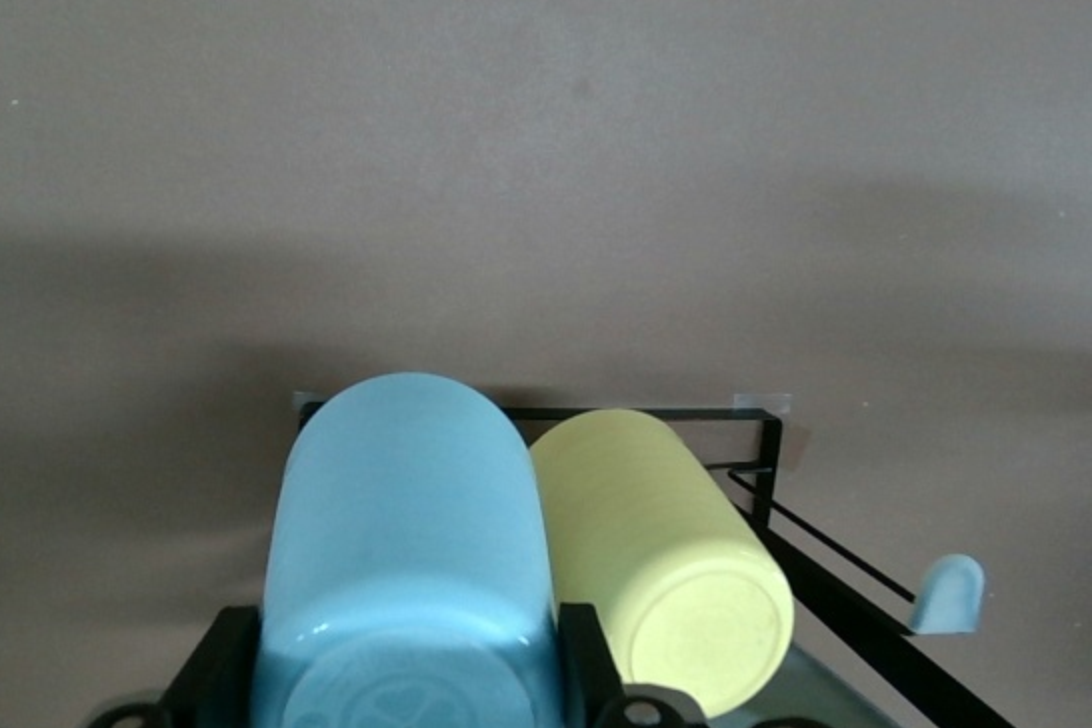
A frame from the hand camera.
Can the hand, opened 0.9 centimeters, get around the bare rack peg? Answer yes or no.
No

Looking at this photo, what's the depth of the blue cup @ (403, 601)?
12.7 centimeters

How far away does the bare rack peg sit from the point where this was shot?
25.5 centimeters

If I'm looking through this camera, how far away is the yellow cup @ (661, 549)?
20.9 centimeters

